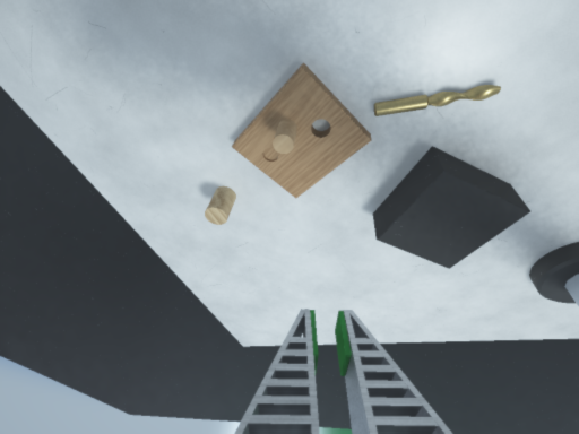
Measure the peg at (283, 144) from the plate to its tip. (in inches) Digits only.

1

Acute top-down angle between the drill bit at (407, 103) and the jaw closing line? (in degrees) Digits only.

14

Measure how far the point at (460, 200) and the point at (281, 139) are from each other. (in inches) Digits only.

6

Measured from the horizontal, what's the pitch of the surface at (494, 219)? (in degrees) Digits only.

0

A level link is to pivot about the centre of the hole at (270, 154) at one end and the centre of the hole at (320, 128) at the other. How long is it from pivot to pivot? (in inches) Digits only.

2

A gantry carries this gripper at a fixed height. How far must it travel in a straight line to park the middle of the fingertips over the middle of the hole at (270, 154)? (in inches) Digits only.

2

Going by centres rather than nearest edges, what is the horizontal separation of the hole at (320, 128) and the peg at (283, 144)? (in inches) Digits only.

1

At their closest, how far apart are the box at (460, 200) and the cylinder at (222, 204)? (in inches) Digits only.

6

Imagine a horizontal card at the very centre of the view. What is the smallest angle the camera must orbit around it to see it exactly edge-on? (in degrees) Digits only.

47

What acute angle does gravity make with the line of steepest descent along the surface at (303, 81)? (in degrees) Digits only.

90

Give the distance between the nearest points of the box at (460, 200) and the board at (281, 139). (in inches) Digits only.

2

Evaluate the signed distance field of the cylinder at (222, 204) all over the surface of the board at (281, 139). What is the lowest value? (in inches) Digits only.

2

